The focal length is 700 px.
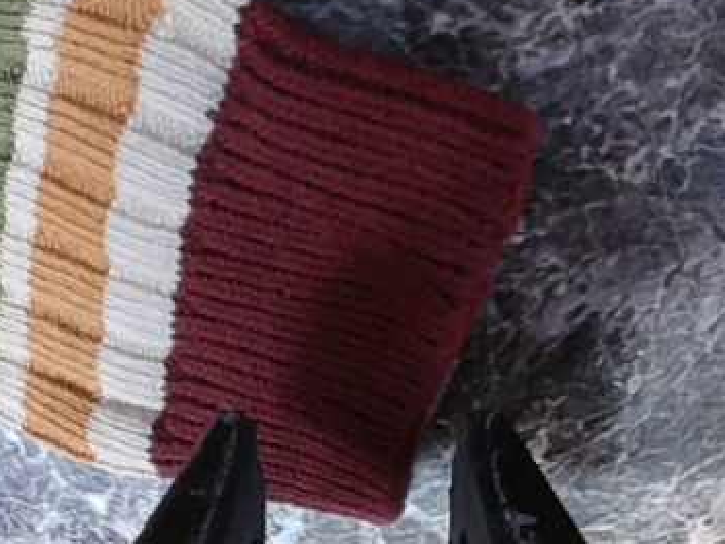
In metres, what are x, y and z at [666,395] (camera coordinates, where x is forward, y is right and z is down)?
(0.102, 0.047, 0.020)

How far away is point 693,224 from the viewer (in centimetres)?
9.2

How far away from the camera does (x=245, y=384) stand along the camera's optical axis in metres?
0.10

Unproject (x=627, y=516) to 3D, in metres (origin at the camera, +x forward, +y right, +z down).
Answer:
(0.111, 0.045, 0.043)

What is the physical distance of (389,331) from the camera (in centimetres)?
9.8

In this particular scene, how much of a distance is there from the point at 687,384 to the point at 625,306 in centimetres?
1.8

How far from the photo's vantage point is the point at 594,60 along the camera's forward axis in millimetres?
85

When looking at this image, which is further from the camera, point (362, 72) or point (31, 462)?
point (31, 462)

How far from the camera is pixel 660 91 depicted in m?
0.09

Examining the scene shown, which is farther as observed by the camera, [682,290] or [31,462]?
[31,462]

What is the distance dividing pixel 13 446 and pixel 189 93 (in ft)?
0.27

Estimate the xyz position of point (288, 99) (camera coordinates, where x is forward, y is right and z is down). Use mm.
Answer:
(87, -9, -22)

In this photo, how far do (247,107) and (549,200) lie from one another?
4.2 centimetres

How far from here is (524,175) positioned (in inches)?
3.50

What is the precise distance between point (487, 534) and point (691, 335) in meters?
0.05

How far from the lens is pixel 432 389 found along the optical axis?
10.0 cm

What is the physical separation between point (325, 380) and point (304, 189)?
0.03m

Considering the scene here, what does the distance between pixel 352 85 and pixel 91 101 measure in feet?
0.12

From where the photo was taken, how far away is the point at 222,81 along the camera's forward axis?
88 millimetres

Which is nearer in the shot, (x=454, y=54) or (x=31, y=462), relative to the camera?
(x=454, y=54)

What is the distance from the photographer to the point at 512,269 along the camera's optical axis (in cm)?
9.8
